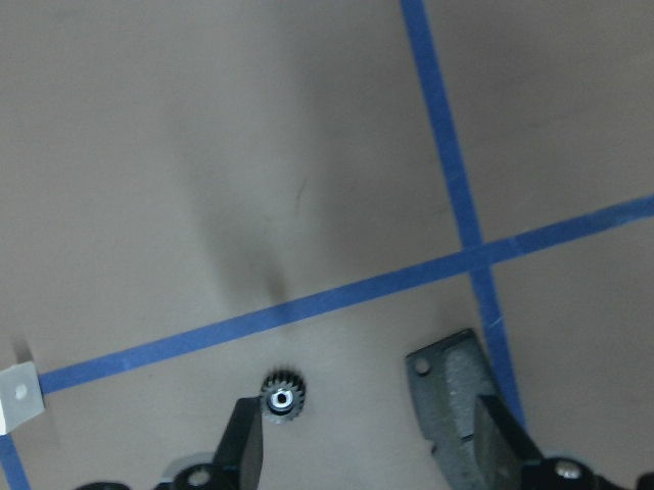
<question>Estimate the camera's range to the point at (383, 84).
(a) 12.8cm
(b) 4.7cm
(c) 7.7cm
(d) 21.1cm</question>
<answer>d</answer>
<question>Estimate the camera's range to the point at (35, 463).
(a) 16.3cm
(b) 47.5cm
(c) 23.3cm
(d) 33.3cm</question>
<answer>c</answer>
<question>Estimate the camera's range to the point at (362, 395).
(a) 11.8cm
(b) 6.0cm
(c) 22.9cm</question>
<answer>c</answer>
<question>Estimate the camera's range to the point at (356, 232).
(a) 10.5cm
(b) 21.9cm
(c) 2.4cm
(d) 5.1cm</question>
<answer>b</answer>
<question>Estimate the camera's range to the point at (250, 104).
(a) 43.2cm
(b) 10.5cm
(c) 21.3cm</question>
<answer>c</answer>
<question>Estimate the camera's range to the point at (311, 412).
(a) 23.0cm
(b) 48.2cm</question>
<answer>a</answer>
